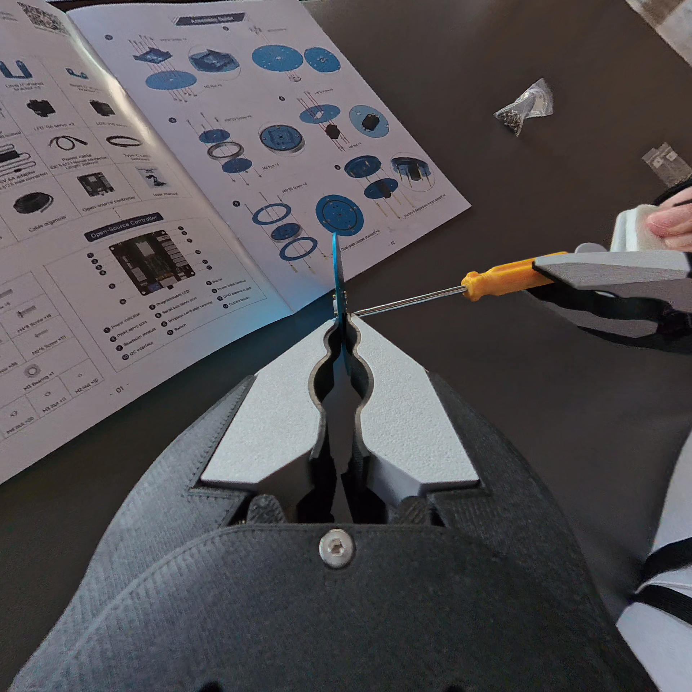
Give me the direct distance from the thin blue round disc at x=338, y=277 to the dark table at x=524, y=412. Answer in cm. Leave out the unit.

18.9

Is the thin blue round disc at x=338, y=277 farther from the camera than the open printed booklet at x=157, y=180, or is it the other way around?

open printed booklet

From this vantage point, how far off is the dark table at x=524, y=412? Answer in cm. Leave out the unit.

22.7

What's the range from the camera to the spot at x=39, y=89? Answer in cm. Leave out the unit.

17.5

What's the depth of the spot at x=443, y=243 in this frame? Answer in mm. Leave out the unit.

258

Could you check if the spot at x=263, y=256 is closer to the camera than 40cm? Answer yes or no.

Yes.

